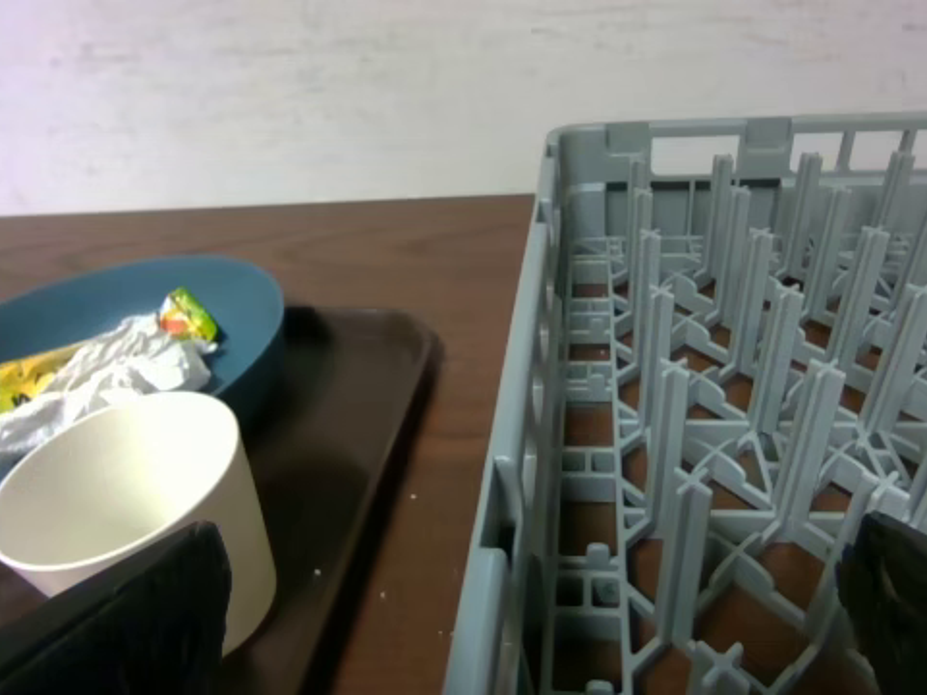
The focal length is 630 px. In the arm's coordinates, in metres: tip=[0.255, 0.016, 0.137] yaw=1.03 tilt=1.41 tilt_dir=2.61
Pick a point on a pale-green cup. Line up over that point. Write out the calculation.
Pale-green cup: at (126, 504)
Spot straight below the gripper: below the picture
Error right in the picture ~ -0.166 m
Error up in the picture ~ 0.107 m
Picture right, in the arm's axes = (cos(yaw), sin(yaw)) = (cos(1.03), sin(1.03)) = (0.515, 0.857)
Picture up, in the arm's axes = (-sin(yaw), cos(yaw)) = (-0.857, 0.515)
Move = error right * picture right + error up * picture up = -0.166 * (0.515, 0.857) + 0.107 * (-0.857, 0.515) = (-0.177, -0.087) m
Goal = tip + move = (0.255, 0.016) + (-0.177, -0.087) = (0.078, -0.071) m
Distance to move = sqrt((-0.177)**2 + (-0.087)**2) = 0.197 m
Lined up already (within 0.02 m)? 0.197 >= 0.02, so no
